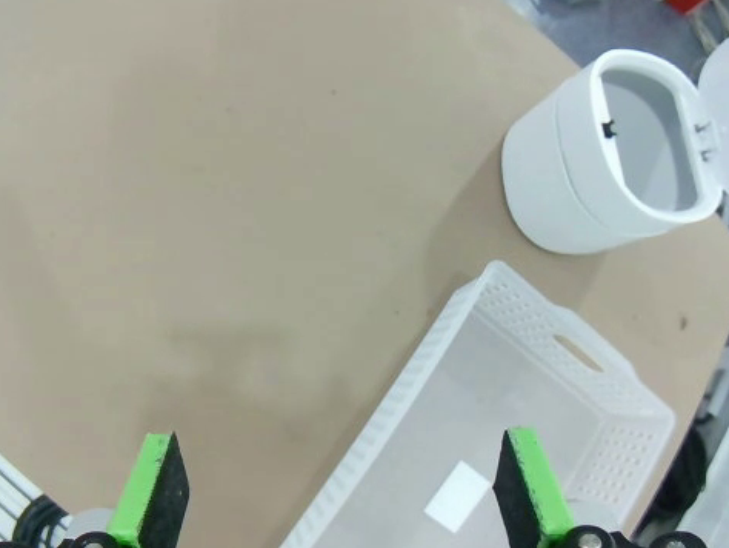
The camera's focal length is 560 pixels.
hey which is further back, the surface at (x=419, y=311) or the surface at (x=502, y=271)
surface at (x=419, y=311)
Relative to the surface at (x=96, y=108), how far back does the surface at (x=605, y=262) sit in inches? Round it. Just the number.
4
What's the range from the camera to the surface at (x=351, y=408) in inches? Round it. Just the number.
16
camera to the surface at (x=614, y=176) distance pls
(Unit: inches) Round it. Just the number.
13
